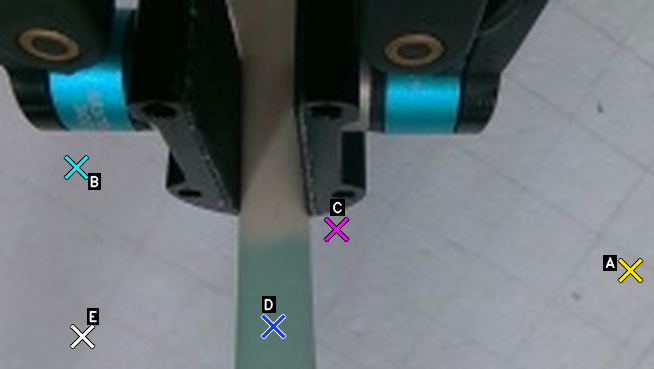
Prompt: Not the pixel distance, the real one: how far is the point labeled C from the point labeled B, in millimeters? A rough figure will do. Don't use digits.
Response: Sixty-two millimetres.

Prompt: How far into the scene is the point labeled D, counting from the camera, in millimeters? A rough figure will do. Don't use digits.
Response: Ninety-four millimetres.

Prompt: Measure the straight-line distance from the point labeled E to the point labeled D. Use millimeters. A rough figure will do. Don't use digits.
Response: Ninety-one millimetres.

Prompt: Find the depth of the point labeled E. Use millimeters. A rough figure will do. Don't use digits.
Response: One hundred sixty-seven millimetres.

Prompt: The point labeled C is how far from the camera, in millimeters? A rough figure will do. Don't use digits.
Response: One hundred sixty-three millimetres.

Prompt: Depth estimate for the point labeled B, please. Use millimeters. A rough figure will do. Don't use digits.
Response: One hundred fifty-six millimetres.

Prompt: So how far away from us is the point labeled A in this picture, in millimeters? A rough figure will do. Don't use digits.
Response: One hundred sixty-nine millimetres.

